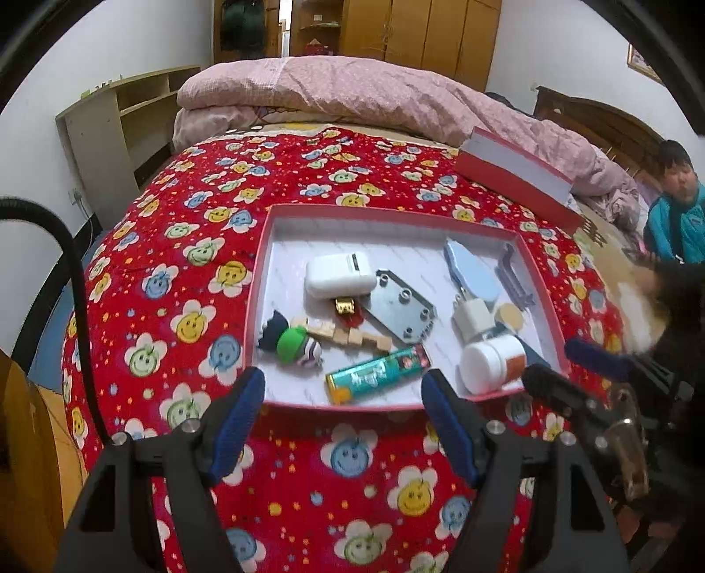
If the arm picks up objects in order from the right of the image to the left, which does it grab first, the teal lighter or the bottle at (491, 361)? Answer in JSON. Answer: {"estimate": "the bottle"}
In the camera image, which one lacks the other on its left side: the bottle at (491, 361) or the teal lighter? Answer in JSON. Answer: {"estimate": "the teal lighter"}
